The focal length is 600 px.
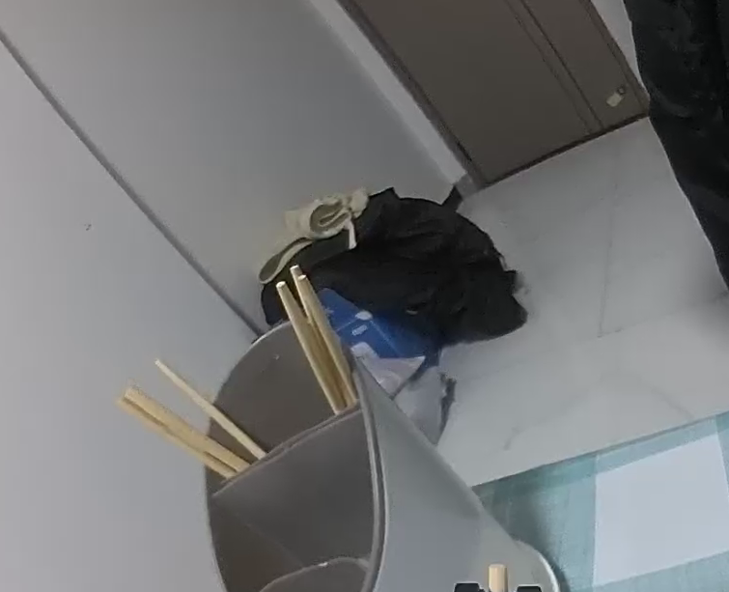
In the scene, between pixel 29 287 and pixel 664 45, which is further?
pixel 29 287

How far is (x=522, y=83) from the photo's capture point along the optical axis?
2.32 m

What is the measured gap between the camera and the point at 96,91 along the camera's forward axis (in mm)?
1410

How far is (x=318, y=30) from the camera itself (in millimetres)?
2325

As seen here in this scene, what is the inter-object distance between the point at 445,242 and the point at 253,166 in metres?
0.70

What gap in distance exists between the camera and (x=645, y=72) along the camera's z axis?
342 mm

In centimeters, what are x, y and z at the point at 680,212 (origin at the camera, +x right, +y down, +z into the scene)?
(77.5, -24.6, 135.8)

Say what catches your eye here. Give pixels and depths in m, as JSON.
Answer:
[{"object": "pale grey divided utensil holder", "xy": [407, 513], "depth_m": 0.198}]

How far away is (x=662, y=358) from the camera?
0.97 m

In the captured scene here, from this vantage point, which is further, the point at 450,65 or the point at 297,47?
the point at 450,65

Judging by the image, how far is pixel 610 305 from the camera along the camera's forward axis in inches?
47.88

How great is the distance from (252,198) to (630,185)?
43.60 inches

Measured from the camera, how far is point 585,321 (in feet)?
4.07

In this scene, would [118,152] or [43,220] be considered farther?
[118,152]

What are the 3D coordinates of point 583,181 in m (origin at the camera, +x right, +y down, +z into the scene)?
(0.735, -0.427, 1.968)

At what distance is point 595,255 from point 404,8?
1.48 m

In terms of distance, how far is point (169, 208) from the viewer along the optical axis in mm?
1459

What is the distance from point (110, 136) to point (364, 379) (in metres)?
1.43
